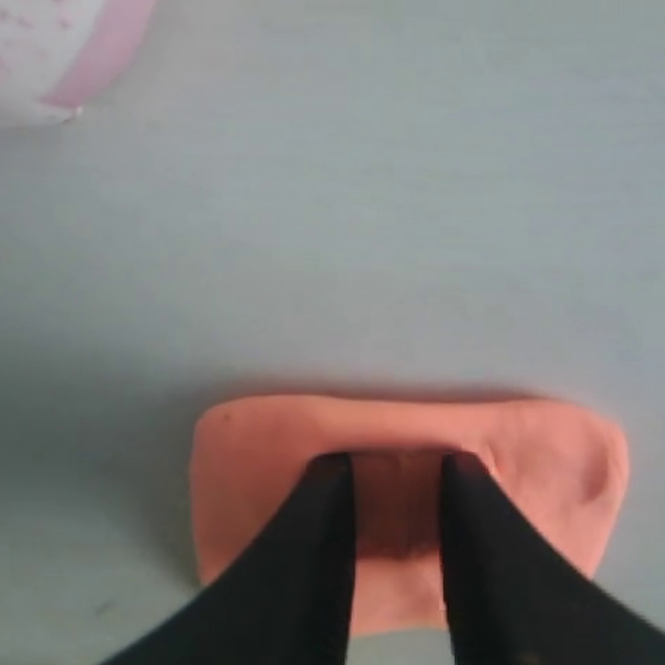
I need to point straight at the slab at pixel (542, 455). How much left/right, how much up/down? Tell me briefly.
Answer:
Move the gripper 2.5 cm right and 0.8 cm up.
Give me the depth of the slab at pixel (542, 455). Tell me briefly.
Answer:
Close to 12.1 cm.
